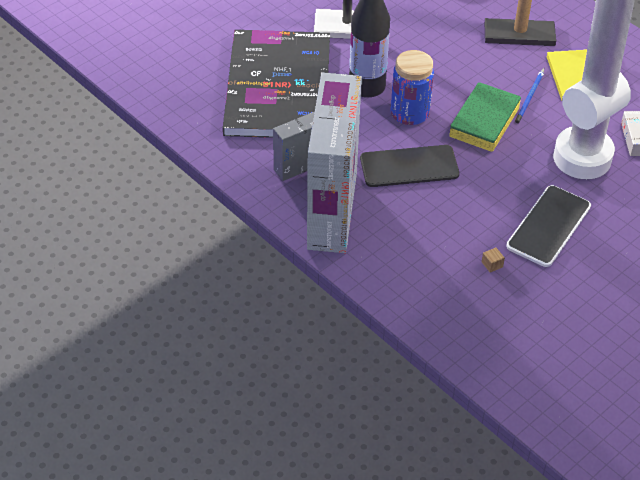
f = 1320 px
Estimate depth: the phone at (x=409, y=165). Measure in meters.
2.01 metres
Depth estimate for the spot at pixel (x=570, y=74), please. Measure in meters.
2.14 metres
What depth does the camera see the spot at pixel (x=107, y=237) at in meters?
2.87 metres
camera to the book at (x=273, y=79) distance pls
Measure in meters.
2.11 metres
